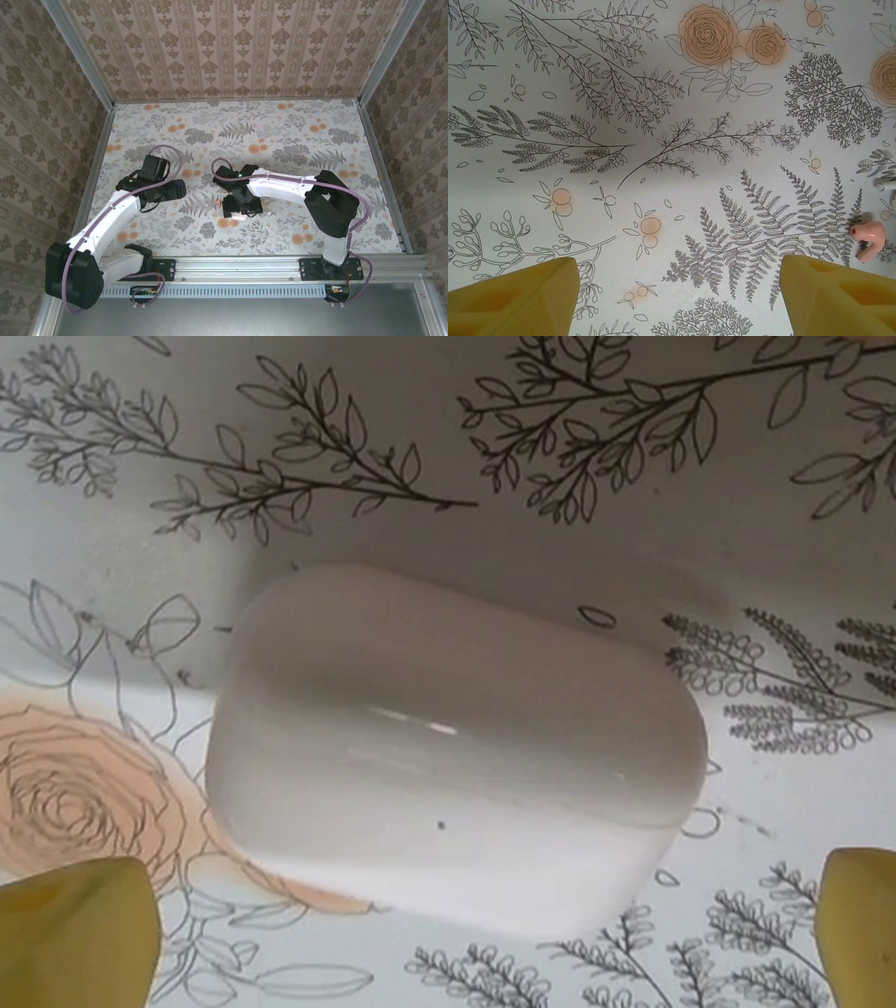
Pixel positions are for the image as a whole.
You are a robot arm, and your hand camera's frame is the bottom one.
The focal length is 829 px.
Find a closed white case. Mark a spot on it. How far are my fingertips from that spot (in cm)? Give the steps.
Where the fingertips would meet: at (488, 891), depth ≈ 9.3 cm
Closed white case: at (455, 746), depth ≈ 9.4 cm
Ahead = object depth - fingertip depth = 9.4 - 9.3 = 0.1 cm
Right of the fingertips ≈ -0.4 cm
Down from the fingertips ≈ -1.6 cm
Distance = √(ahead² + right² + down²) = √(0.1² + (-0.4)² + (-1.6)²) = 1.7 cm
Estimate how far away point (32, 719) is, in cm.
11.9
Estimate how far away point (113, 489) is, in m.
0.10
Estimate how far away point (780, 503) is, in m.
0.10
